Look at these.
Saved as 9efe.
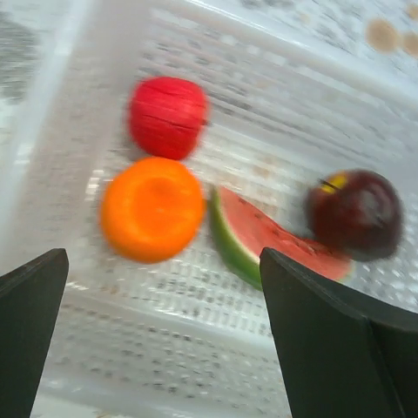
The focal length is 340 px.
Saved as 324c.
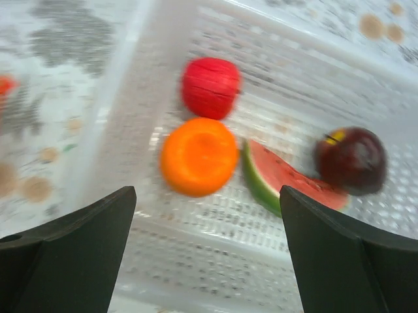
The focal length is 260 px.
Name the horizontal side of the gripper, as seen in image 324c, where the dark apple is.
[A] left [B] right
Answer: B
